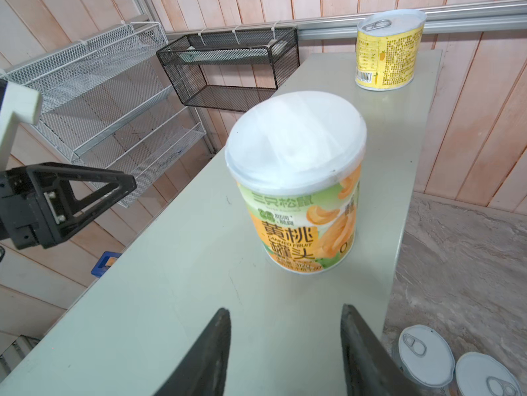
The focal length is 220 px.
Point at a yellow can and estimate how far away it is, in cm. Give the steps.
Position in the image: (389, 32)
Endpoints: (356, 47), (416, 51)
Apparent size = √((416 - 356)² + (51 - 47)²) = 60 px
Real size ≈ 6.8 cm
Depth = focal length · real size / apparent size = 220 · 6.8 / 60 = 24.9 cm
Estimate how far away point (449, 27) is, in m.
0.358
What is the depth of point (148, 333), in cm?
15.0
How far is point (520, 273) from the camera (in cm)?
43.8
